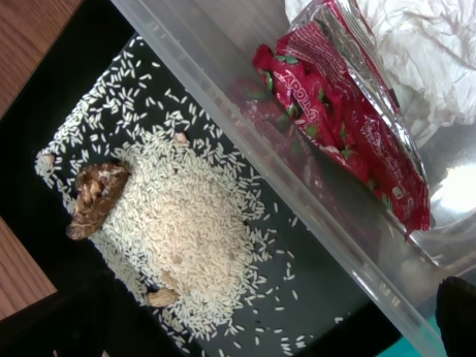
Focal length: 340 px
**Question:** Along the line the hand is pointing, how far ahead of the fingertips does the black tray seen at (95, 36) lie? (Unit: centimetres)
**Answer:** 17.1

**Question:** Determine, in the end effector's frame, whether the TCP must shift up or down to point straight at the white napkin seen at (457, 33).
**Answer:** up

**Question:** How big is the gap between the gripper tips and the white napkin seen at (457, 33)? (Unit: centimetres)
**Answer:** 14.7

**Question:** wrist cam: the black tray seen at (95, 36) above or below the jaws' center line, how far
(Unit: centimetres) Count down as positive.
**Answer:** -5.6

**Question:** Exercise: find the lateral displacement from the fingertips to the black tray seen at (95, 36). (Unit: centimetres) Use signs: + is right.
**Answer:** -12.3

